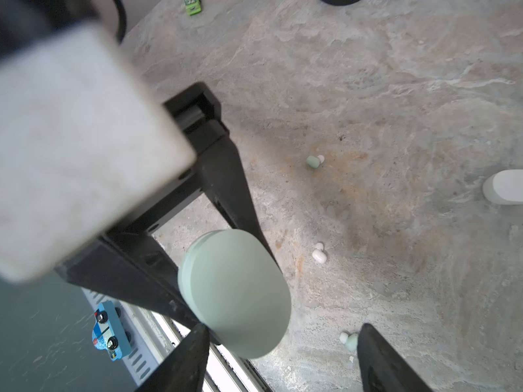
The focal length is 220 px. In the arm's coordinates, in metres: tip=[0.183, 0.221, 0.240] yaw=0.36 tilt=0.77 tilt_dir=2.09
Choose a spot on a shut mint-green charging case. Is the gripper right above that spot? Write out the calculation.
Shut mint-green charging case: at (235, 291)
Going straight down, the gripper lands at: (282, 329)
Error right in the image ~ -0.020 m
Error up in the image ~ 0.017 m
Image right, in the arm's axes = (cos(yaw), sin(yaw)) = (cos(0.36), sin(0.36)) = (0.936, 0.352)
Image up, in the arm's axes = (-sin(yaw), cos(yaw)) = (-0.352, 0.936)
Move = error right * image right + error up * image up = -0.020 * (0.936, 0.352) + 0.017 * (-0.352, 0.936) = (-0.025, 0.009) m
New position = tip + move = (0.183, 0.221) + (-0.025, 0.009) = (0.158, 0.230) m
Length of the move = sqrt((-0.025)**2 + 0.009**2) = 0.027 m
Lined up (within 0.02 m)? 0.027 >= 0.02, so no
